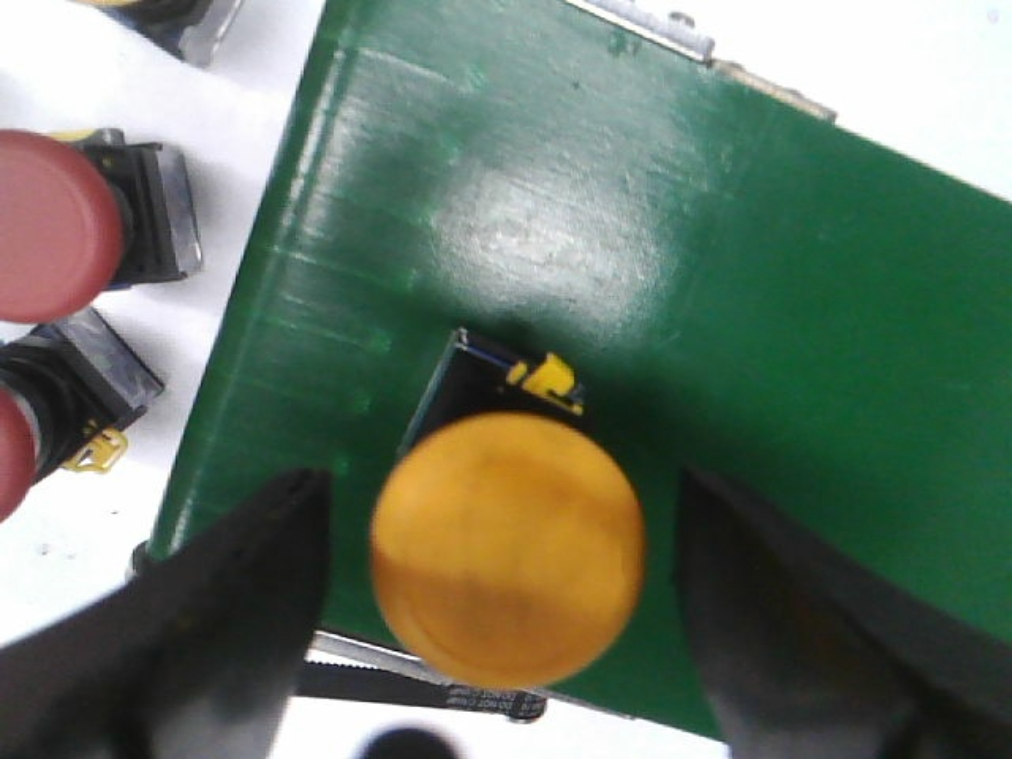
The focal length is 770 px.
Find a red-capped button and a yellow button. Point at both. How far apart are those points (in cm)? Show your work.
Red-capped button: pixel (60, 228), depth: about 15.6 cm
Yellow button: pixel (511, 544), depth: about 11.0 cm
Gap in the image plane: about 10.3 cm
Depth gap = 15.6 - 11.0 = 4.6 cm
Straight-line distance = sqrt(gap in the image plane^2 + depth gap^2) = sqrt(10.3^2 + 4.6^2) = 11.3 cm
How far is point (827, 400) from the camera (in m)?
0.187
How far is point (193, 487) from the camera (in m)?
0.177
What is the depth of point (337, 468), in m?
0.179
